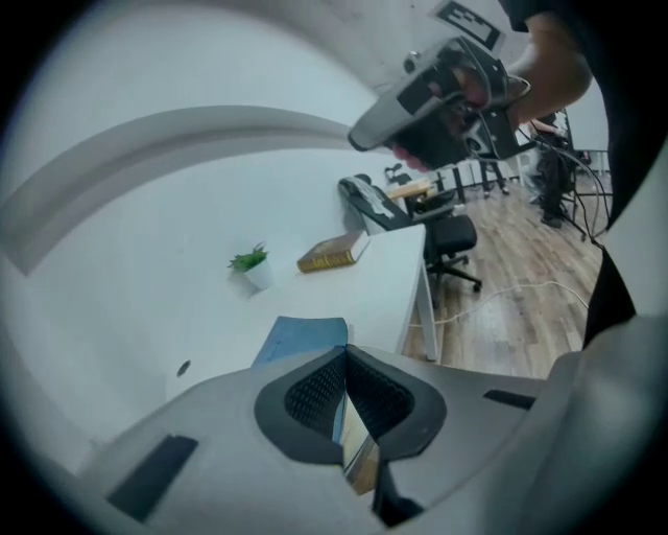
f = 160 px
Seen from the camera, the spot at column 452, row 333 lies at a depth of 81.4 cm.
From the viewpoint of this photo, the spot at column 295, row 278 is 55.2 cm away.
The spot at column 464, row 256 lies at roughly 122.2 cm from the camera.
